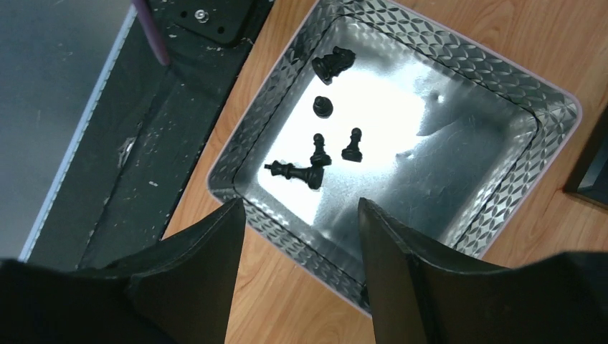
Operator: Would at least one of these be false in the camera view: 'the black pawn at (x=351, y=153) is right of the gripper', 'the gripper is left of the black pawn at (x=351, y=153)'?
Robot: No.
Operator: If this photo were placed immediately to the right of another photo, would the silver tray at (x=467, y=123) be closer to the join than to this photo's outer edge?
Robot: No.
Operator: If an object sitting exactly at the photo's centre swapped places with the silver tray at (x=467, y=123), which way would the silver tray at (x=467, y=123) move, left or right?
Robot: Left.
